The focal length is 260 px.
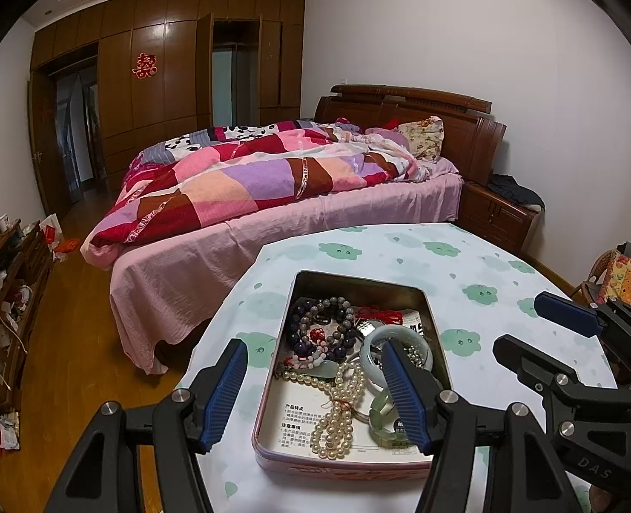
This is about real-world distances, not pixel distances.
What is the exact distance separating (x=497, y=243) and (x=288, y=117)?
2.982 metres

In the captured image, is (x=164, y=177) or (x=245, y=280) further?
(x=164, y=177)

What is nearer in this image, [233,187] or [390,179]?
[233,187]

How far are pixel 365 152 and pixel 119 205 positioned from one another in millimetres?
1220

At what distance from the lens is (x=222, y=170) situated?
2.857 ft

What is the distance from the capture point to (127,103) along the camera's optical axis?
194.3 cm

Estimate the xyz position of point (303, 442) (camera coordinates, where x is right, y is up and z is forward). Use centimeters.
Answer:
(-0.9, -14.0, 16.3)

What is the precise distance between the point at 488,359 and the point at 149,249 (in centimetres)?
82.8

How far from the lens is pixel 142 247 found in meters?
0.669

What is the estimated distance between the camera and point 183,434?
54mm

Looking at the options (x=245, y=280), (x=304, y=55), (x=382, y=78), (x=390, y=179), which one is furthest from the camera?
(x=304, y=55)

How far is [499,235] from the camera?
4.407 ft

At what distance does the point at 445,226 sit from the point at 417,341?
35.0 centimetres

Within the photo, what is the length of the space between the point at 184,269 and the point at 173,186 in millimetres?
389

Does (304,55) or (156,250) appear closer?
(156,250)

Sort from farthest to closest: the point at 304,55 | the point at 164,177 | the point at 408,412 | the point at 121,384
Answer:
the point at 304,55 → the point at 164,177 → the point at 121,384 → the point at 408,412

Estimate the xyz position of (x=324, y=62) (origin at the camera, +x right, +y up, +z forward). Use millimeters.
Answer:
(112, 2410, 2602)

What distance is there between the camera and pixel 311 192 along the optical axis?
991 millimetres

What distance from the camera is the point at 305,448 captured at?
157 mm

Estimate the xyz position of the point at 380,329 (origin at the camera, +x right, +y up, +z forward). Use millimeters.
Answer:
(64, -70, 242)

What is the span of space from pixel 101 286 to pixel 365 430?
1681mm

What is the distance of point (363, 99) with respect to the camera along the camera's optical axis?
7.201 ft

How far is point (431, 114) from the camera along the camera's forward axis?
5.325 feet
